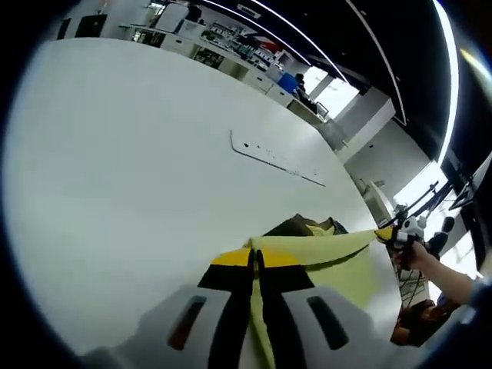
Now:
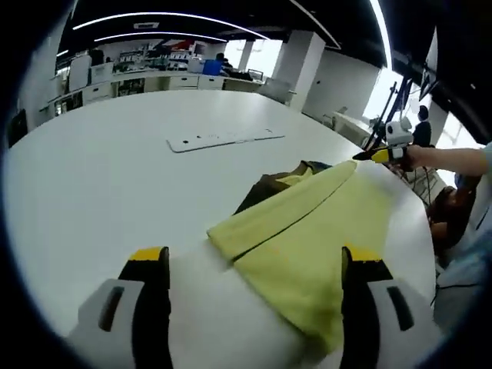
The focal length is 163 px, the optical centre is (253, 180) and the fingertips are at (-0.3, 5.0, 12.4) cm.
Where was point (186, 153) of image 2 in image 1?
[242, 156]
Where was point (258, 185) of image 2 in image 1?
[291, 221]
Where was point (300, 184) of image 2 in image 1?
[322, 238]
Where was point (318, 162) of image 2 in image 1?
[341, 225]
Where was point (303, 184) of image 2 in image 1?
[324, 239]
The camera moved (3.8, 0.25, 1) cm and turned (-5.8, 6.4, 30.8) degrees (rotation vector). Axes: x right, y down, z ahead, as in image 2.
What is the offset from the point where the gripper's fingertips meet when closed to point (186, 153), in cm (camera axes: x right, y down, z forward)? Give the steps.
Match in image 1: (242, 156)
Lens distortion: too large to triangulate
Estimated depth ≈ 25.3 cm
Right of the camera ≈ -11.3 cm
Down from the camera ≈ -4.5 cm
From the fingertips = (right, down, depth) − fingertips = (-11.3, -4.5, 25.3) − (-0.3, 5.0, 12.4) = (-11.0, -9.5, 12.9) cm
Between the fingers? no
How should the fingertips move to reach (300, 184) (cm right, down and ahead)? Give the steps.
Match in image 1: (322, 238)
Lens distortion: too large to triangulate
Estimated depth ≈ 23.5 cm
Right of the camera ≈ 6.9 cm
Down from the camera ≈ 0.7 cm
From the fingertips = (right, down, depth) − fingertips = (6.9, 0.7, 23.5) − (-0.3, 5.0, 12.4) = (7.2, -4.3, 11.1) cm
Between the fingers? no
